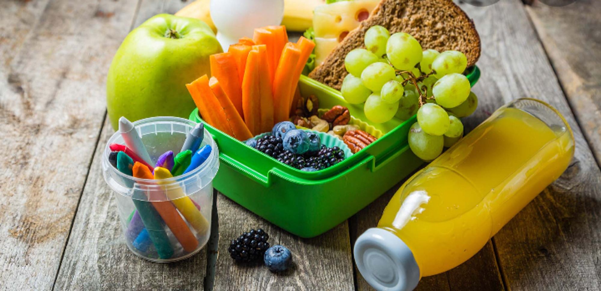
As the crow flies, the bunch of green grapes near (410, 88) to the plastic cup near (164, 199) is 0.174 meters.
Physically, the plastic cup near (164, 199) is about 0.080 meters in length.
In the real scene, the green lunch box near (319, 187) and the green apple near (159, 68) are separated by 0.146 meters, point to point.
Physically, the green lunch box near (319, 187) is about 0.165 meters in length.
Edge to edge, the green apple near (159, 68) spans 0.088 meters.
